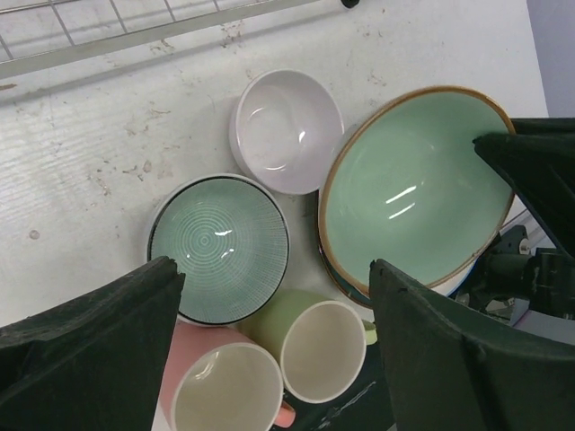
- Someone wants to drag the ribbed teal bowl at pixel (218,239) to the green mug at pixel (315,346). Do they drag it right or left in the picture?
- Right
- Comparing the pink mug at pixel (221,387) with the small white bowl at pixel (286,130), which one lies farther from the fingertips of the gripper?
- The small white bowl
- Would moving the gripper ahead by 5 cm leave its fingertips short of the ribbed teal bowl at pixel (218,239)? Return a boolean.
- True
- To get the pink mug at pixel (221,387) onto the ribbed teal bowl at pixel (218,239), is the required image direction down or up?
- Up
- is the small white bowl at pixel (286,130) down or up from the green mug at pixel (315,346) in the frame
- Up
